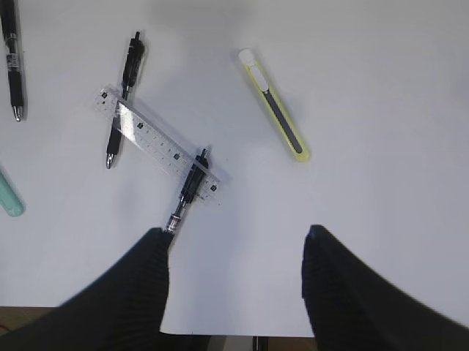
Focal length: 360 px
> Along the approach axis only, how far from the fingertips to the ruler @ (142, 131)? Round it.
The ruler @ (142, 131) lies ahead of the gripper tips, along the gripper axis, by 0.25 metres.
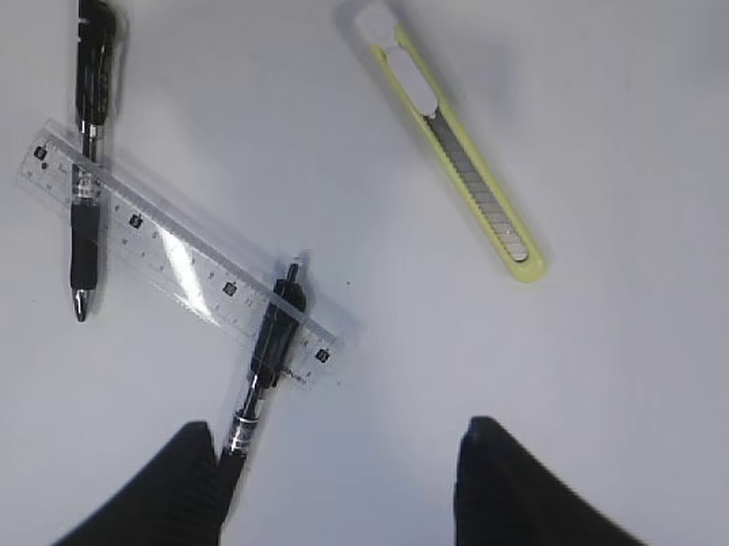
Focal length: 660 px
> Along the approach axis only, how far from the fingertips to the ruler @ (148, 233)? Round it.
The ruler @ (148, 233) lies ahead of the gripper tips, along the gripper axis, by 0.18 metres.
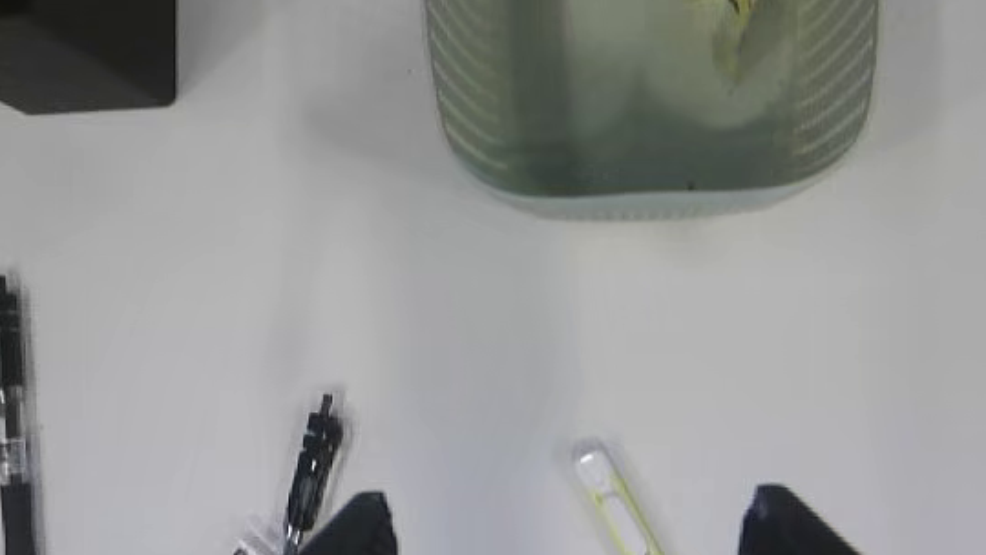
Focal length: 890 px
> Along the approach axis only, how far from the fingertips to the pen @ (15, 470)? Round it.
The pen @ (15, 470) lies ahead of the gripper tips, along the gripper axis, by 0.24 metres.
